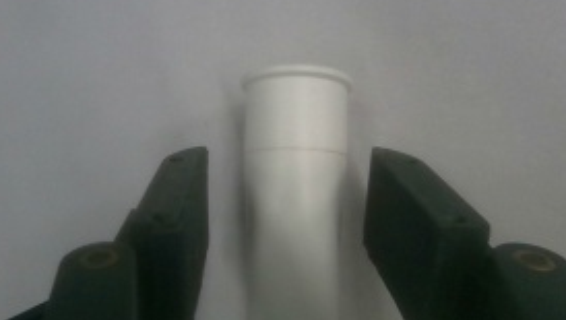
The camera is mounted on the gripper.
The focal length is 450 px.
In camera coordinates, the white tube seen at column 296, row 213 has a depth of 10 cm.
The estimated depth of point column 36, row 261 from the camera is 12 cm.
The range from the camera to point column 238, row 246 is 12 cm.
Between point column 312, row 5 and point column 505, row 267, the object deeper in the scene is point column 312, row 5.
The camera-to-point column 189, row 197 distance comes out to 8 cm.
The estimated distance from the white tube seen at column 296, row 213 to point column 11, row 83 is 9 cm.
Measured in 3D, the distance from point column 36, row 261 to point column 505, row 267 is 11 cm.
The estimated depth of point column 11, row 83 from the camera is 12 cm.
